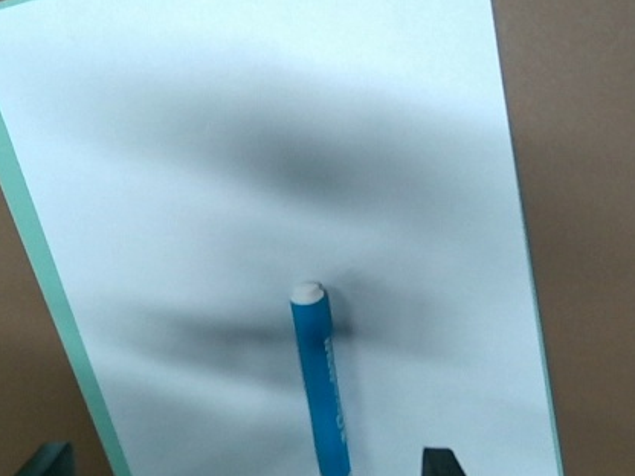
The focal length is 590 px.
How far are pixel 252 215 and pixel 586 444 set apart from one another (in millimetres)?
196

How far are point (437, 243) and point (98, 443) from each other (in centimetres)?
19.8

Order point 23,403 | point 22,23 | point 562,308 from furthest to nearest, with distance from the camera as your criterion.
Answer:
1. point 23,403
2. point 562,308
3. point 22,23

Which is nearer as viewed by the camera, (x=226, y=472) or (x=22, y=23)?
(x=22, y=23)

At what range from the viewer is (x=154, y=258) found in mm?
267

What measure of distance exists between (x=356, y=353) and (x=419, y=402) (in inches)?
1.55

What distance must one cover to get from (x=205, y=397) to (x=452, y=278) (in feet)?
0.430

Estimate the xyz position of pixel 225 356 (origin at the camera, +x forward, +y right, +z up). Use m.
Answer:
(0.279, -0.044, -0.056)

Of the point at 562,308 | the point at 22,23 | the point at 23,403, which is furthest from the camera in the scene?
the point at 23,403

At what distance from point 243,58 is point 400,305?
0.128m

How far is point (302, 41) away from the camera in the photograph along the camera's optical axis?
0.791 ft

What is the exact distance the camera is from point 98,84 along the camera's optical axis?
0.247m

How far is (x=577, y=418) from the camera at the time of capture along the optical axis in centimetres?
28.6

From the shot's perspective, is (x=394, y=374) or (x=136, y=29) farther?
(x=394, y=374)

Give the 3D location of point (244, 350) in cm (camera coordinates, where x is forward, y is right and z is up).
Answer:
(27.8, -3.4, -5.3)

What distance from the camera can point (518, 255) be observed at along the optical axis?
26.3cm

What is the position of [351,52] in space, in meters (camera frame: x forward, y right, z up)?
(0.242, 0.014, 0.075)

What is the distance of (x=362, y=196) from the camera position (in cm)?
25.7

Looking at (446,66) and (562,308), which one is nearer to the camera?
(446,66)

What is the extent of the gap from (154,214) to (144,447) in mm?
123

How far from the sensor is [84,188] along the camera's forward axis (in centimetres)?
25.9

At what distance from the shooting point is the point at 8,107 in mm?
250

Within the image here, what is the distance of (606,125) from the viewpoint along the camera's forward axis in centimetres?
24.9
